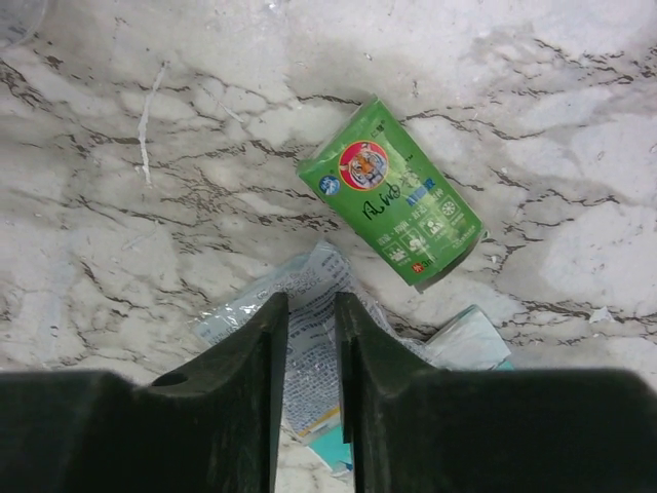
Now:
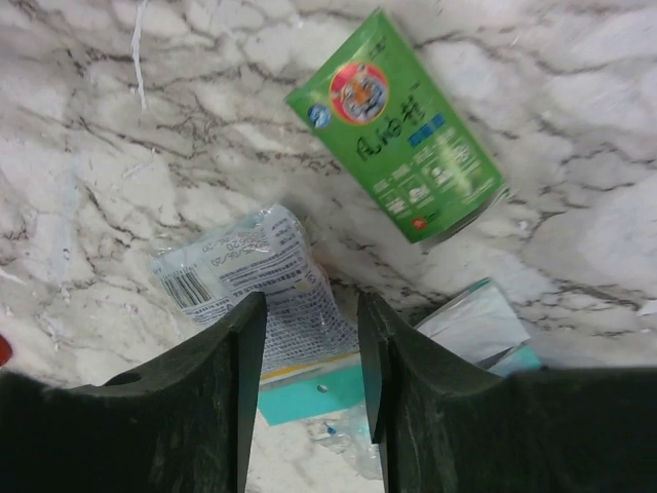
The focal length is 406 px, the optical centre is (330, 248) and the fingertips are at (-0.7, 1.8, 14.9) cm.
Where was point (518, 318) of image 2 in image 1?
[501, 337]
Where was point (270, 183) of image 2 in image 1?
[272, 243]
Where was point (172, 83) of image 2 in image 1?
[178, 161]
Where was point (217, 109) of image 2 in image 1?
[221, 181]
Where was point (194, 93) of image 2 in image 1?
[199, 169]
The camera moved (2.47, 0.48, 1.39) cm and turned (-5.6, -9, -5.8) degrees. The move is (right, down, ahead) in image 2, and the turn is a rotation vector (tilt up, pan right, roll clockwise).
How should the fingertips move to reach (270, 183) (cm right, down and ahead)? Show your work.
Same point in image 1: (272, 243)
Lens distortion: small
Corrected for the turn = (272, 243) rotated by (5.6, 9, 5.8) degrees = (339, 201)
Shift in x = 339 - 270 = 69 px
Pixels from centre = 339 - 330 = 9 px
Depth = (focal length · move right - pixels from centre · move ahead) / shift = (406 · 2.47 - 9 · 1.39) / 69 = (1002.82 - 12.51) / 69 = 990.31 / 69 = 14.4 cm
Right of the camera = (x - centre x) · depth / focal length = (270 - 330) · 14.4 / 406 = -2.1 cm
Down from the camera = (y - centre y) · depth / focal length = (183 - 248) · 14.4 / 406 = -2.3 cm
Offset = (right, down, depth) - fingertips = (-2.1, -2.3, 14.4) - (-0.7, 1.8, 14.9) = (-1.4, -4.1, -0.5) cm
Between the fingers? no
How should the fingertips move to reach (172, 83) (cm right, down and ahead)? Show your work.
Same point in image 1: (178, 161)
Lens distortion: small
Corrected for the turn = (178, 161) rotated by (5.6, 9, 5.8) degrees = (255, 112)
Shift in x = 255 - 172 = 83 px
Pixels from centre = 255 - 330 = -75 px
Depth = (focal length · move right - pixels from centre · move ahead) / shift = (406 · 2.47 - (-75) · 1.39) / 83 = (1002.82 - (-104.25)) / 83 = 1107.07 / 83 = 13.3 cm
Right of the camera = (x - centre x) · depth / focal length = (172 - 330) · 13.3 / 406 = -5.2 cm
Down from the camera = (y - centre y) · depth / focal length = (83 - 248) · 13.3 / 406 = -5.4 cm
Offset = (right, down, depth) - fingertips = (-5.2, -5.4, 13.3) - (-0.7, 1.8, 14.9) = (-4.5, -7.2, -1.6) cm
Between the fingers? no
